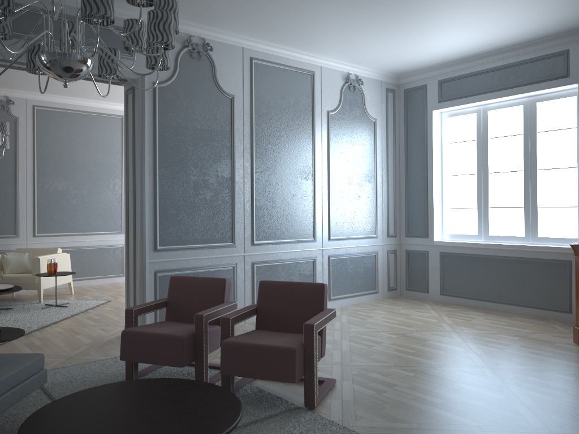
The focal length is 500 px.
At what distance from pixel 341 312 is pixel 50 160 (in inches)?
185

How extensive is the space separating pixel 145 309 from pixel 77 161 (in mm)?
4811

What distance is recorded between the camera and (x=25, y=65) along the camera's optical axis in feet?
12.2

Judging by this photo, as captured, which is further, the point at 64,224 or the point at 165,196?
the point at 64,224

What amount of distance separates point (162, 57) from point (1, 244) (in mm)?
5512

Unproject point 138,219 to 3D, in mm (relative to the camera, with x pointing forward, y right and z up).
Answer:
(4180, -1261, -94)

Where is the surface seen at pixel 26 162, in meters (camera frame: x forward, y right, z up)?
(6.93, -3.64, 0.63)

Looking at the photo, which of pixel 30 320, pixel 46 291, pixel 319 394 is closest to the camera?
pixel 319 394

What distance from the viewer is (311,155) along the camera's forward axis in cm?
539

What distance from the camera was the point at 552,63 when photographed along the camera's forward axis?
4887 millimetres

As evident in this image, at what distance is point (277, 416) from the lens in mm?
2597

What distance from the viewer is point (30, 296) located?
255 inches

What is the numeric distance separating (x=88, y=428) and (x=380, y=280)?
4.53 meters

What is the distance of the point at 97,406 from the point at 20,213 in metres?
5.56

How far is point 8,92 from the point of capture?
678 centimetres

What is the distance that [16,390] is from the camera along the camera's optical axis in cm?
226

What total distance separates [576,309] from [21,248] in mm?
6359

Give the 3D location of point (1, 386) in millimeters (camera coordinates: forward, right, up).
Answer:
(2156, -1239, -768)

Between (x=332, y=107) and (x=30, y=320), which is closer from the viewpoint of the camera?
(x=30, y=320)

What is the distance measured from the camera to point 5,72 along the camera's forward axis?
234 inches

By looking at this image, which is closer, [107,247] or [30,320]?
[30,320]

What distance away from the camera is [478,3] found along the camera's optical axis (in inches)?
159

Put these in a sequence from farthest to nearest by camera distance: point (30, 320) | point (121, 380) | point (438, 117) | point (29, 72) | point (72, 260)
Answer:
point (72, 260), point (438, 117), point (30, 320), point (121, 380), point (29, 72)
